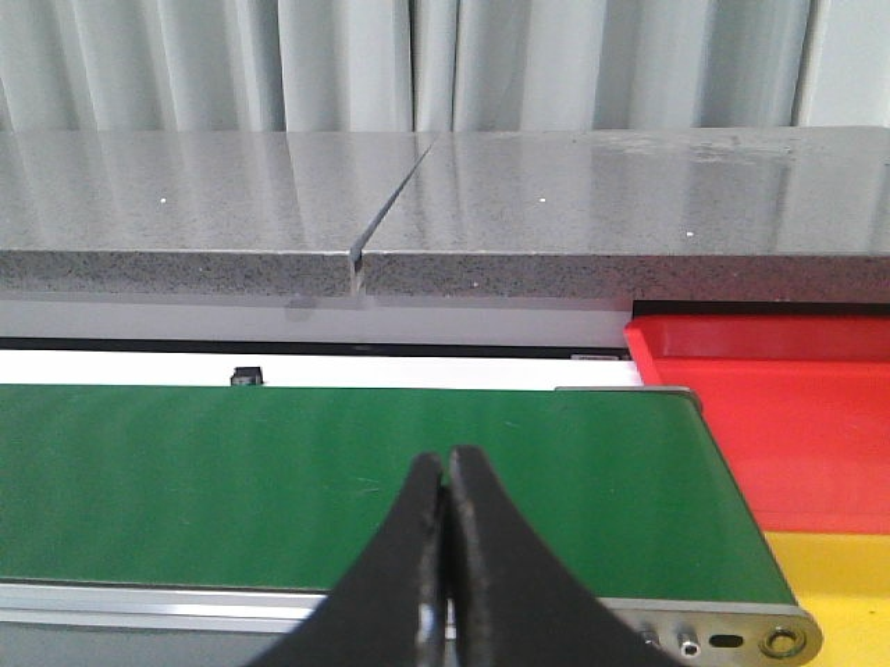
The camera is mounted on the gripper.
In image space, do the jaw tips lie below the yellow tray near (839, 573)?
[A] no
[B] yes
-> [A]
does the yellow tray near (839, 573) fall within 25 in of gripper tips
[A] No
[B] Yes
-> [B]
